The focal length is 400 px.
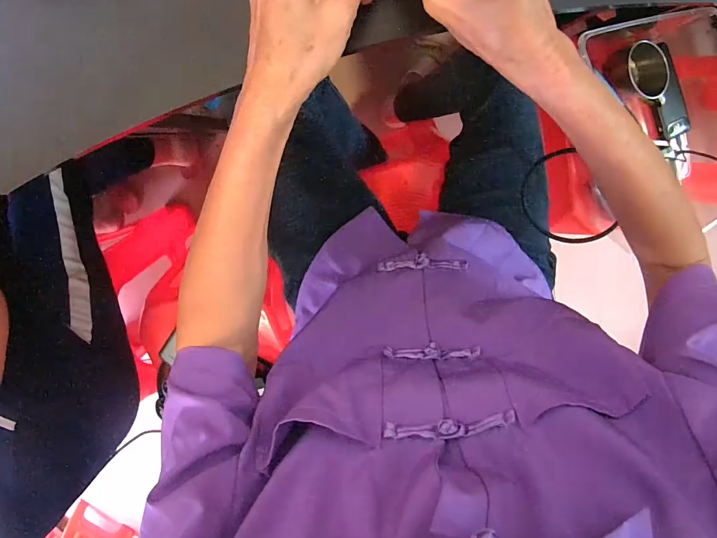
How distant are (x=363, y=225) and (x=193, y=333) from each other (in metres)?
0.228

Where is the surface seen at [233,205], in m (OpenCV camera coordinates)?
(-0.075, -0.036, 0.229)

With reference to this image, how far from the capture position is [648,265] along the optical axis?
255 mm

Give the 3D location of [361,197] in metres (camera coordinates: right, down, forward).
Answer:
(0.004, -0.088, 0.490)

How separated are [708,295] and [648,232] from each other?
6.6 centimetres

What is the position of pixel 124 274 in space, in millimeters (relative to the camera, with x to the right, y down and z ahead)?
(-493, 28, 741)

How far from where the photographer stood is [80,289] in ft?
1.644

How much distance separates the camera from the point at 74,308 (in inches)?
19.24

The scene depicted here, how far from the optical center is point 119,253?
807mm

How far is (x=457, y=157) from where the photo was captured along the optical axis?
20.03 inches

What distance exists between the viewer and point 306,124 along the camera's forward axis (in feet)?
1.610

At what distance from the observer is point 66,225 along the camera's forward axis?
1.656 feet

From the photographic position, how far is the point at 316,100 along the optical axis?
1.640ft

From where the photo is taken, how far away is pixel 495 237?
429 mm
